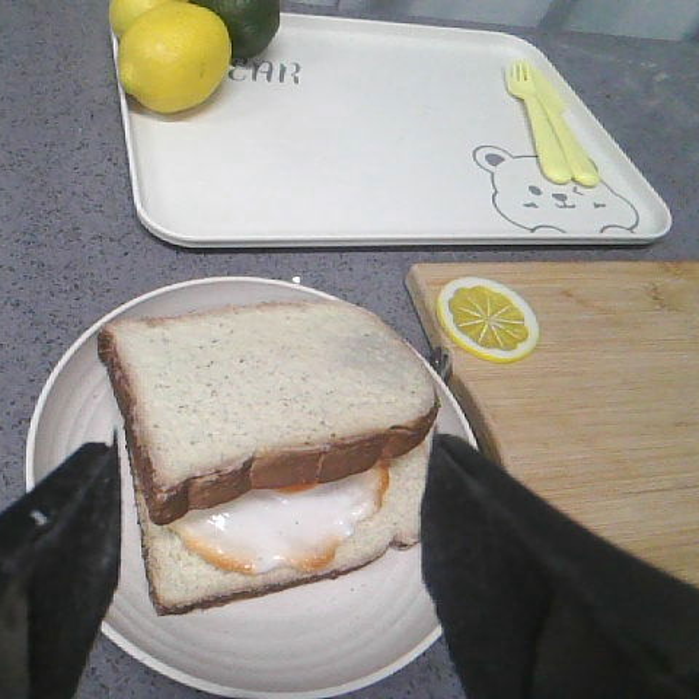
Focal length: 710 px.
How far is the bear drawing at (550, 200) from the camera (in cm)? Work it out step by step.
True span ≈ 10.5 cm
Edges: (490, 178), (632, 230)
Apparent span = √((632 - 490)² + (230 - 178)²) = 151 px
Distance from the camera = focal length · true span / apparent span = 710 · 10.5 / 151 = 49.4 cm
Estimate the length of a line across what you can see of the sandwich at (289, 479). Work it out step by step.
True span ≈ 13.1 cm
Edges: (253, 307), (311, 582)
Apparent span = √((311 - 253)² + (582 - 307)²) = 281 px
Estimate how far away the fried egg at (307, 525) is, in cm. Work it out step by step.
True span ≈ 8.0 cm
Edges: (190, 549), (373, 513)
Apparent span = √((373 - 190)² + (549 - 513)²) = 187 px
Distance from the camera = focal length · true span / apparent span = 710 · 8.0 / 187 = 30.4 cm
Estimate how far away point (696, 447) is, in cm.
37.1
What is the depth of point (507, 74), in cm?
61.8
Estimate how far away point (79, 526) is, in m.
0.092
